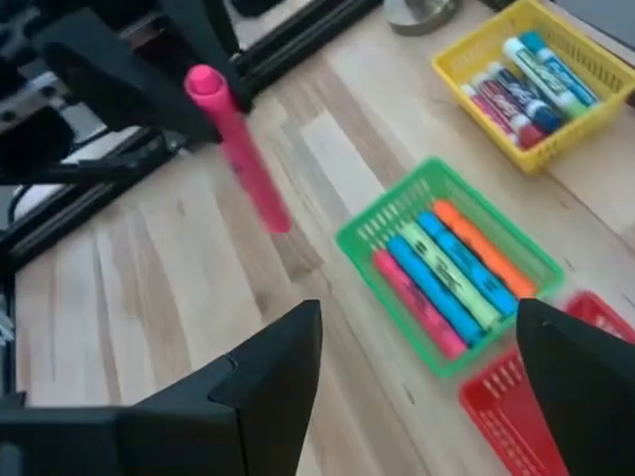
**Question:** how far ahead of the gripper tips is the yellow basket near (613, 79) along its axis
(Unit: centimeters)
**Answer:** 28.4 centimeters

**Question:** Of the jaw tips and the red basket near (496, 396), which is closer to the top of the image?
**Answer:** the jaw tips

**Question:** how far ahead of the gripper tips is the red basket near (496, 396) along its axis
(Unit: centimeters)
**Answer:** 15.7 centimeters

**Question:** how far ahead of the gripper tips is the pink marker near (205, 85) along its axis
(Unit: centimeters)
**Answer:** 9.4 centimeters

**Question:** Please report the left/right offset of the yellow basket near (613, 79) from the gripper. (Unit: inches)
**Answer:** 7.3 inches to the right

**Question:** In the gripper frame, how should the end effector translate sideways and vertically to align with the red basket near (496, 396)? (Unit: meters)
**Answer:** 0.075 meters to the right and 0.162 meters down

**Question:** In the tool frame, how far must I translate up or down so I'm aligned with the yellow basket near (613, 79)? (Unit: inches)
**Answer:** 2.2 inches up

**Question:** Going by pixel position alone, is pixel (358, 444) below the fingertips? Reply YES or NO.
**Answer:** YES

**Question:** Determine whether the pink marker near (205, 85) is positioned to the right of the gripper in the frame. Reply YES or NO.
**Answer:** NO

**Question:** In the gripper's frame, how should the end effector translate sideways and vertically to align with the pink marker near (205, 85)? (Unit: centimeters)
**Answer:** 8.4 centimeters to the left and 5.4 centimeters up

